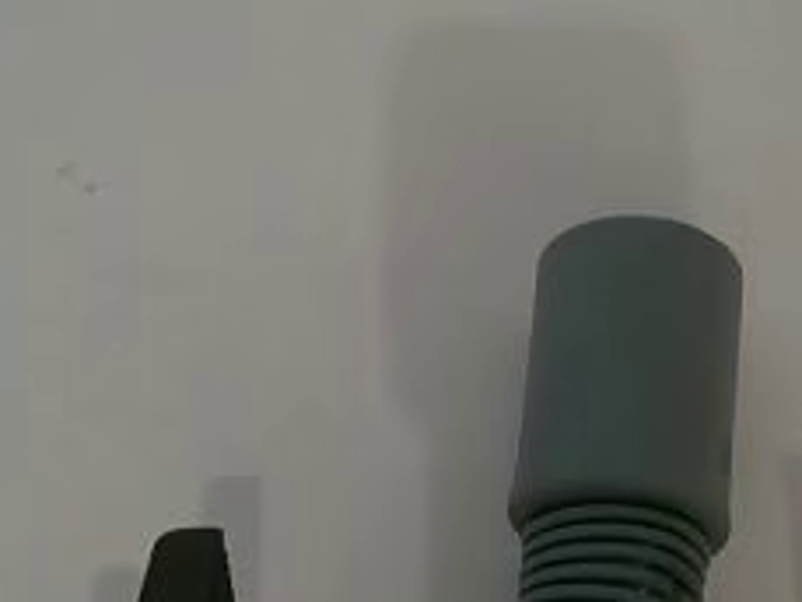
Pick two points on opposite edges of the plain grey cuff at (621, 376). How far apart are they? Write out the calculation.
Actual size ≈ 2.4 cm
Endpoints: (525, 365), (738, 390)
Size in the image = √((738 − 525)² + (390 − 365)²) = 214 px
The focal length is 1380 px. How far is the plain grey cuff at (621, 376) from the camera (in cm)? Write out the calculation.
Distance = focal length × actual size / size in the image = 1380 × 2.4 / 214 = 15.5 cm
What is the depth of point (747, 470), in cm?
17.6
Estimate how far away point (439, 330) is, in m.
0.183
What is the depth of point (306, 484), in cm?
17.7
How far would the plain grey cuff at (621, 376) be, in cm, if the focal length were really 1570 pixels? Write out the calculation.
Distance = focal length × actual size / size in the image = 1570 × 2.4 / 214 = 17.6 cm
